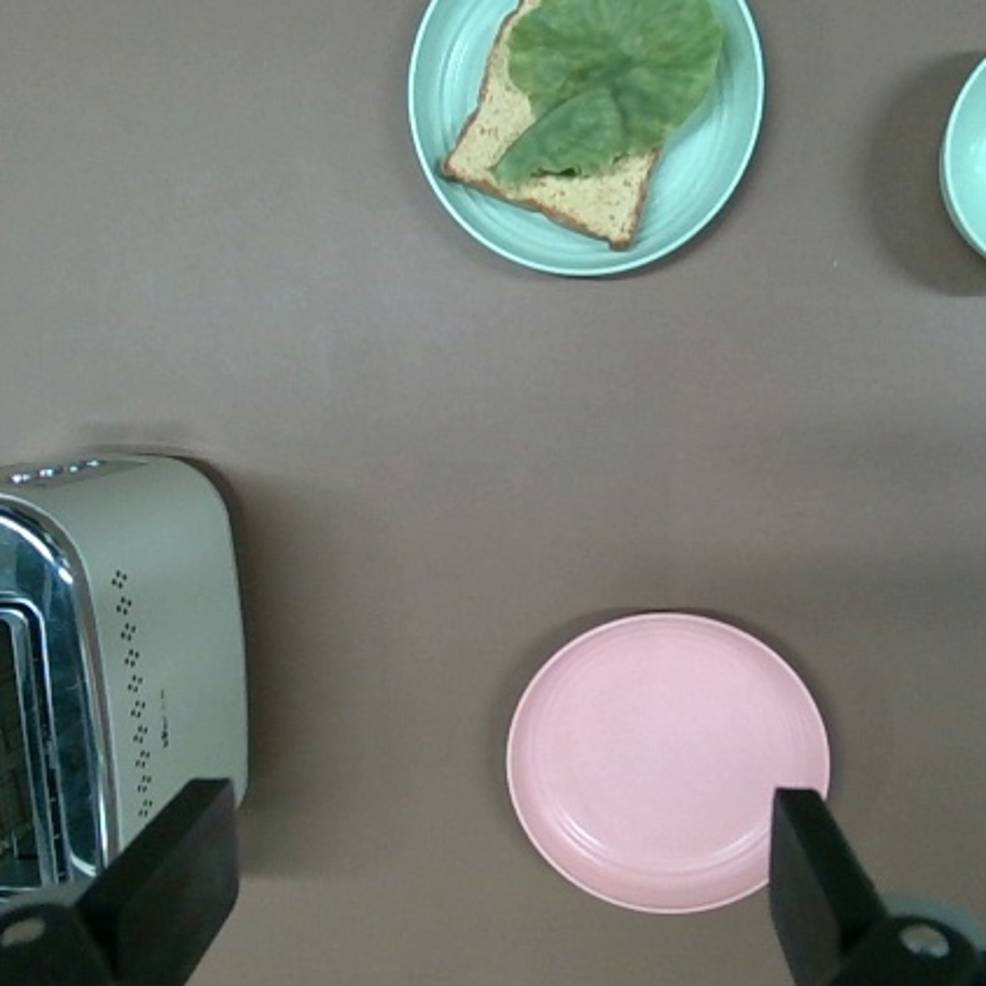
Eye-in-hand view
With respect to the gripper, is the blue plate at (x=704, y=162) located on the left or on the right?
Right.
Estimate the distance between the camera and the blue plate at (x=704, y=162). (Unit: cm)
51.5 cm.
Looking at this wrist-camera photo, should the end effector go up or down to be pointed right at the blue plate at (x=704, y=162)?
Up.
you're the gripper. is the pink plate at (x=657, y=734) less than 100 cm from your fingertips? Reply YES or NO.
YES.
